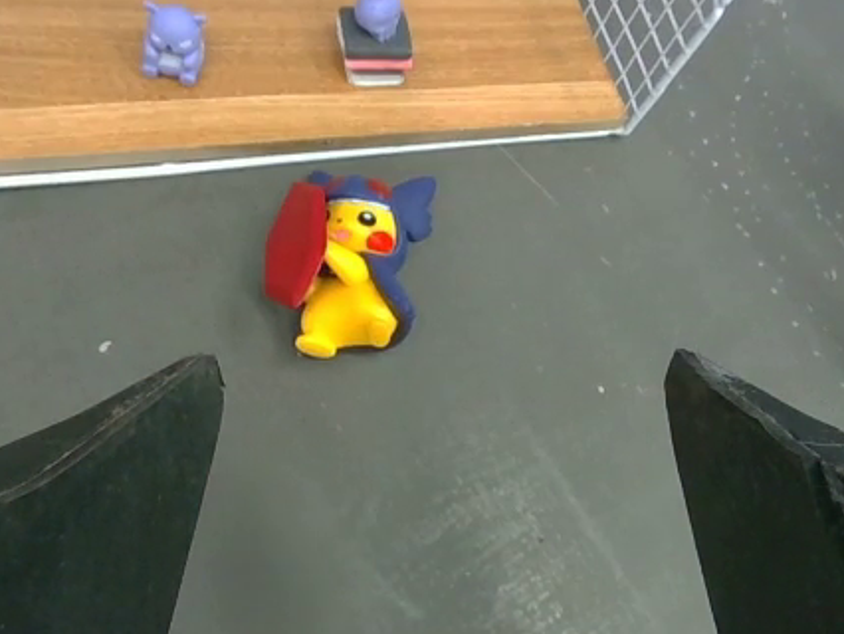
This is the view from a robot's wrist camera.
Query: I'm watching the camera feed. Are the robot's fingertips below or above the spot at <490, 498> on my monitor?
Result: Above.
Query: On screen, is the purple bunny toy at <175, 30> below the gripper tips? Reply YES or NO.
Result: NO.
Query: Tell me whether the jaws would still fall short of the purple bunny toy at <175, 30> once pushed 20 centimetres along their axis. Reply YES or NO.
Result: NO.
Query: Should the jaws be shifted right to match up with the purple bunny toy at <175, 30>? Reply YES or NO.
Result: NO.
